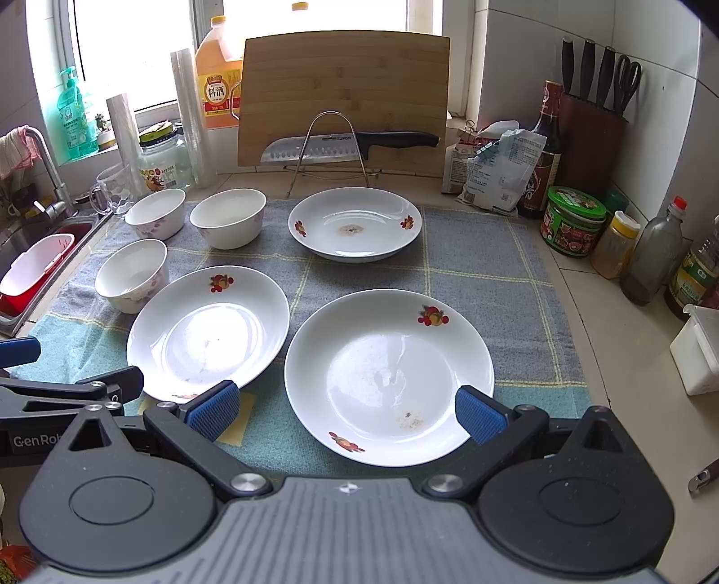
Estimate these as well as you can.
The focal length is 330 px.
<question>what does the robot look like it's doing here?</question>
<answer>It looks like it's handling or arranging dishes on the counter.</answer>
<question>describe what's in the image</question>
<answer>A robot gripper is in front of a kitchen counter where white plates and bowls sit on a grey and teal cloth, with a wooden cutting board, a large knife, bottles and jars around the back and sides.</answer>
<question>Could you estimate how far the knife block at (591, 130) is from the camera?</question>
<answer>About 36.9 cm.</answer>
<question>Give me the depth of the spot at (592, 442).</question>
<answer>7.0 cm from the camera.</answer>
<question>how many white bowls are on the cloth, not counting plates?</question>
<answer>There are three white bowls on the cloth.</answer>
